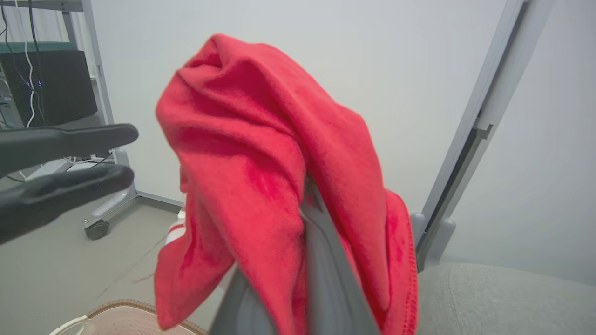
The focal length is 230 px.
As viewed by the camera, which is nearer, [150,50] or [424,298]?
[424,298]

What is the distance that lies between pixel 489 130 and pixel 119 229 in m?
1.121

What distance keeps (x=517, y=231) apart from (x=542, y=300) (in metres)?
0.404

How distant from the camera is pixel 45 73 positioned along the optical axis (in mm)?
842

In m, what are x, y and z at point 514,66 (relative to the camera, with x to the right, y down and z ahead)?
(0.442, -0.199, 0.435)

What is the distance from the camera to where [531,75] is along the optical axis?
0.431 m

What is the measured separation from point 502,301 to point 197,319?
0.600 m

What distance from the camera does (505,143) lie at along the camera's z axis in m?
0.496

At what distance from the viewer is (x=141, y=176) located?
0.809 m

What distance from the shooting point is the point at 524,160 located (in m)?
0.500

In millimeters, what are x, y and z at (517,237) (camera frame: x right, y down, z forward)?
(600, 198, 584)

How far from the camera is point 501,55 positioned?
43.3cm

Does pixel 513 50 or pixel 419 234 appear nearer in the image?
pixel 513 50

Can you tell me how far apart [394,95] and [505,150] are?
0.287 meters

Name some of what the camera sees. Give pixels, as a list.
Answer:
- garment (260,153)

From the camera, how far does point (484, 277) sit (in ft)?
1.046

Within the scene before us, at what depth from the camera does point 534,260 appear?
1.972 ft

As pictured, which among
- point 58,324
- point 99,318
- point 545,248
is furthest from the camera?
point 545,248
